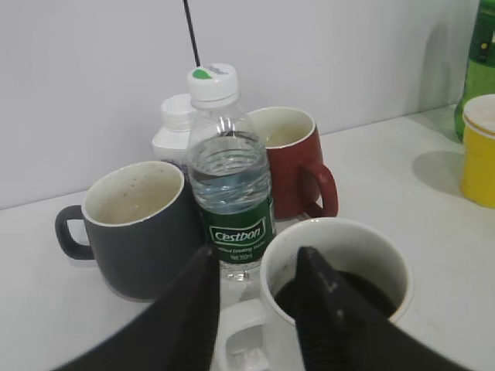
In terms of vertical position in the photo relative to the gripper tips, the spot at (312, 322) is further down.
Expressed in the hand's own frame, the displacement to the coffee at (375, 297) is 0.075 meters to the right, 0.083 meters down and 0.090 meters forward.
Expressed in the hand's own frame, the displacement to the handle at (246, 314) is 0.003 meters to the left, 0.074 meters down and 0.064 meters forward.
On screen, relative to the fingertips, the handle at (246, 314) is lower.
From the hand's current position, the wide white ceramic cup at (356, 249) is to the right.
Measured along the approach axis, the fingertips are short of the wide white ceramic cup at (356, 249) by 0.107 meters.
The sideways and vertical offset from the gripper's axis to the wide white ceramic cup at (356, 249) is 0.066 meters to the right and 0.059 meters down.
